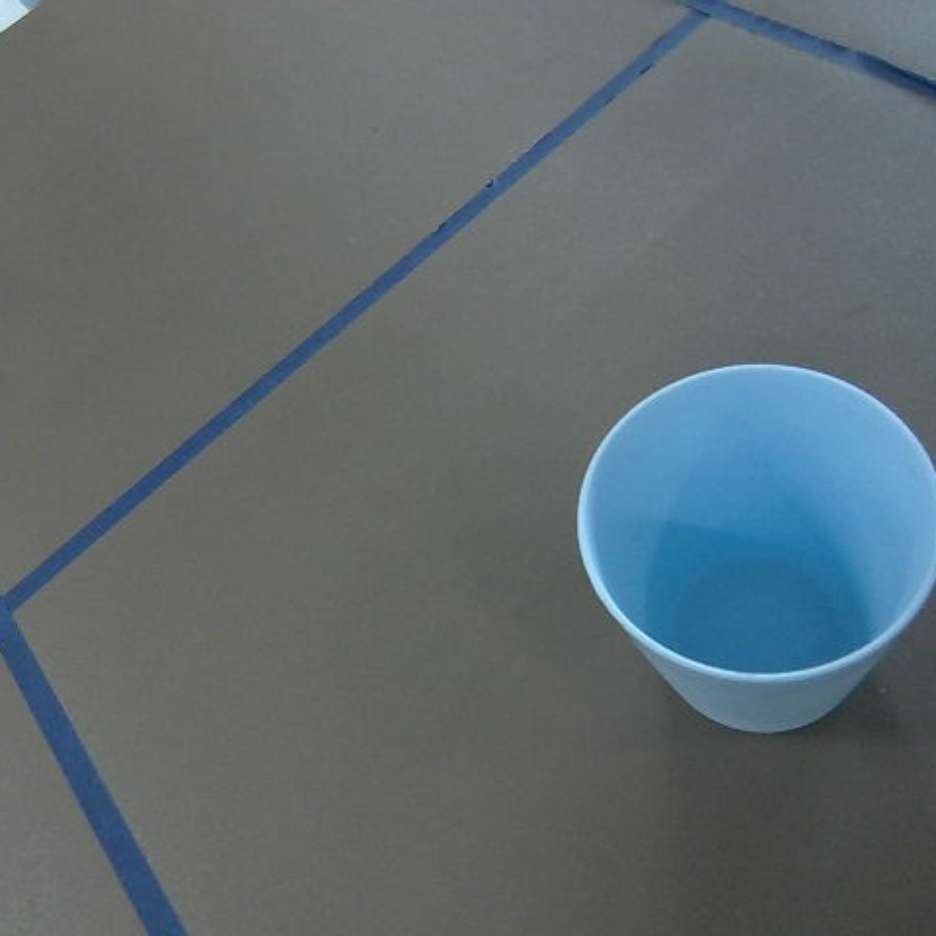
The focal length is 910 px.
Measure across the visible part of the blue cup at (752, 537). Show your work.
Real span ≈ 7.7 cm
Opposite edges: (640, 650), (884, 406)
Span in pixels = √((884 - 640)² + (650 - 406)²) = 345 px
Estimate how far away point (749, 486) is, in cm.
24.9
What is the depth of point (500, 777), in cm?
26.8
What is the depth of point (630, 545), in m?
0.238
